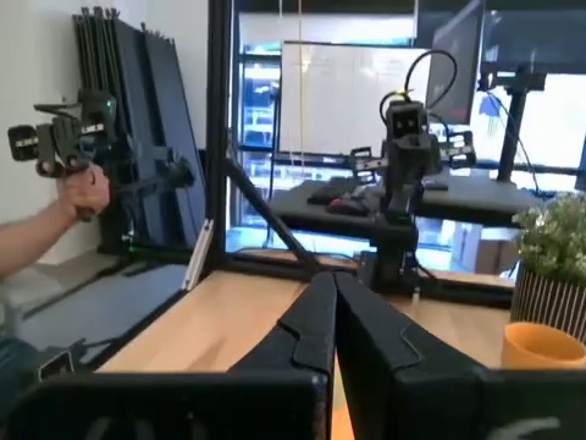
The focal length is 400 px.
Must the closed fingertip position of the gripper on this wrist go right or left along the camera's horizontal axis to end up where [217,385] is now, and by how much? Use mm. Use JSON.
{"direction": "left", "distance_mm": 19}

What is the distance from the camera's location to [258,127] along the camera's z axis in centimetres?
355.7

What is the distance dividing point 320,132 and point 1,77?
2.230m

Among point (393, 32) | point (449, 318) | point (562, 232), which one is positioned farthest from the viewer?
point (393, 32)

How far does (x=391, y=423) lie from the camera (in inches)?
2.36

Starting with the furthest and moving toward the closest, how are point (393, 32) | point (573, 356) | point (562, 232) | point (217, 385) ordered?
point (393, 32), point (562, 232), point (573, 356), point (217, 385)

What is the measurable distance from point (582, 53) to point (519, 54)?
1.532 ft

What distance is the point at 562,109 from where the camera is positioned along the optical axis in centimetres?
323.1

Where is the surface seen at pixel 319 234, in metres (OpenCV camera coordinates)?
(0.074, 0.040, 1.112)

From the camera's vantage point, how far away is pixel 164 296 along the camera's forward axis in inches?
28.25

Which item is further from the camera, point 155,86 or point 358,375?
point 155,86

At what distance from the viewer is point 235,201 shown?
2.836 feet

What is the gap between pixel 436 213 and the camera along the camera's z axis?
40.55 inches

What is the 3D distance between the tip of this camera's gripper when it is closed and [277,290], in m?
0.671

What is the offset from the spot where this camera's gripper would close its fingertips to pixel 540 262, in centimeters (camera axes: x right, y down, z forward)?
(34.9, 4.3, 46.0)

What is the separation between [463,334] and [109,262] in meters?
0.729

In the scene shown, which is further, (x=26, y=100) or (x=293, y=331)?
(x=26, y=100)

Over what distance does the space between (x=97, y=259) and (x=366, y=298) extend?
929 mm

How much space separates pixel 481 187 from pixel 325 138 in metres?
2.243

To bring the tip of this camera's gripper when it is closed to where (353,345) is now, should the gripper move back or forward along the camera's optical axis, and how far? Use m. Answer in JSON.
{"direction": "back", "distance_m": 0.029}

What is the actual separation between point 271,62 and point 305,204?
2.531 metres

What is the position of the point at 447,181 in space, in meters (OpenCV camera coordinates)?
(0.504, -0.125, 1.281)

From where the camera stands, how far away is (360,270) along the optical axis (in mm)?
816

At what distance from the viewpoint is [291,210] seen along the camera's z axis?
1.138 m

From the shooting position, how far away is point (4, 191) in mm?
2611

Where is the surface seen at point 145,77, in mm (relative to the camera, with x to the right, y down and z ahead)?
(-989, -956, 2676)
